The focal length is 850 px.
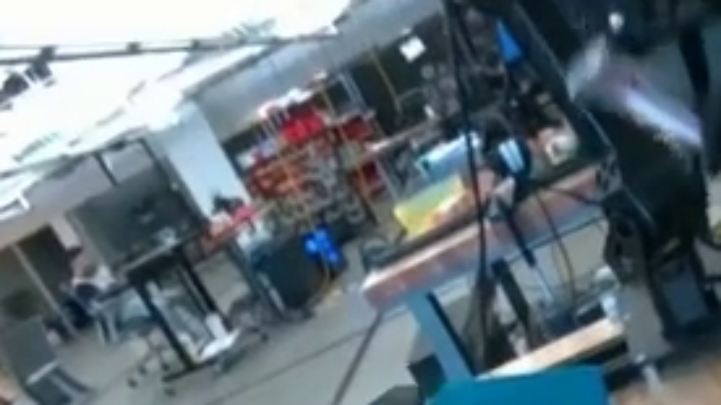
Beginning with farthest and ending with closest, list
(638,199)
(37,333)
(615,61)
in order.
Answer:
(37,333) > (638,199) > (615,61)

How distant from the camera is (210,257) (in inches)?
229.44

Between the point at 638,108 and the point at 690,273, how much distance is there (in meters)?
0.240

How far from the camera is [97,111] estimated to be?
5.611m

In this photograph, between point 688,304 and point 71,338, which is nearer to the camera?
point 688,304

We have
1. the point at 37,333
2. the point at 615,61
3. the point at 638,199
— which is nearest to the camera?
the point at 615,61

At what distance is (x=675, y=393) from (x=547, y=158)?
1166mm

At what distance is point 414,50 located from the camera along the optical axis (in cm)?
550.3

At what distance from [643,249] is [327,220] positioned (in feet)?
16.731

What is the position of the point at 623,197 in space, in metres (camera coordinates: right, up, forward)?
(0.219, 0.005, 0.688)

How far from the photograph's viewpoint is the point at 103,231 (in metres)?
5.751

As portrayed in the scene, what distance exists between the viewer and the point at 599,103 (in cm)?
69.1

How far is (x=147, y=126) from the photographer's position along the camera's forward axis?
223.53 inches

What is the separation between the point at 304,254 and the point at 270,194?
45.4 centimetres

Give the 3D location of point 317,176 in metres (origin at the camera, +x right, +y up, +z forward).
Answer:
(-0.257, 0.157, 5.730)

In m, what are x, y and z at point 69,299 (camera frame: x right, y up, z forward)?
(-1.808, -0.633, 5.691)

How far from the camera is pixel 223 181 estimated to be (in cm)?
574.9

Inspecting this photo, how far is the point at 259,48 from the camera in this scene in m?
5.562

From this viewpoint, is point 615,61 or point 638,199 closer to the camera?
point 615,61

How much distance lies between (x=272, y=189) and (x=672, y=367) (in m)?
5.127

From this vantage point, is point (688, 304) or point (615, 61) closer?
point (615, 61)

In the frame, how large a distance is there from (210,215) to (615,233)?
519.2 cm

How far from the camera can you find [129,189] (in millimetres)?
5733
